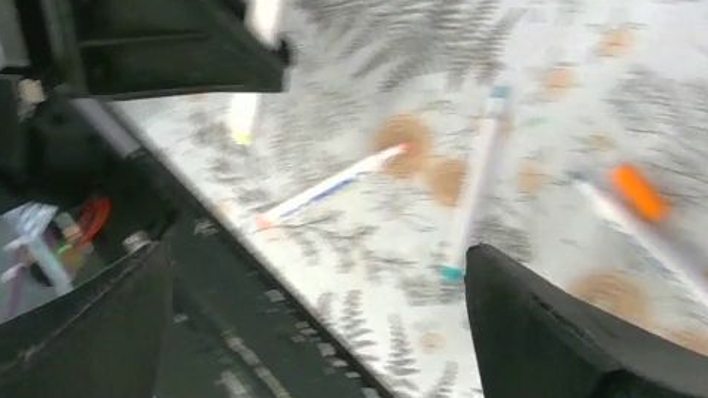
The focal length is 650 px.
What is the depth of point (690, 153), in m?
0.32
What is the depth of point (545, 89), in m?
0.36
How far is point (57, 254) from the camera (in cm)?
52.3
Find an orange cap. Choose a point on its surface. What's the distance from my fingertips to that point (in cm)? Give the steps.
Where the fingertips would meet: at (317, 256), depth ≈ 14.9 cm
Orange cap: at (650, 204), depth ≈ 31.3 cm
Ahead = object depth - fingertip depth = 31.3 - 14.9 = 16.4 cm
Right of the fingertips ≈ 16.2 cm
Down from the fingertips ≈ -0.6 cm
Total distance = √(ahead² + right² + down²) = √(16.4² + 16.2² + (-0.6)²) = 23.1 cm
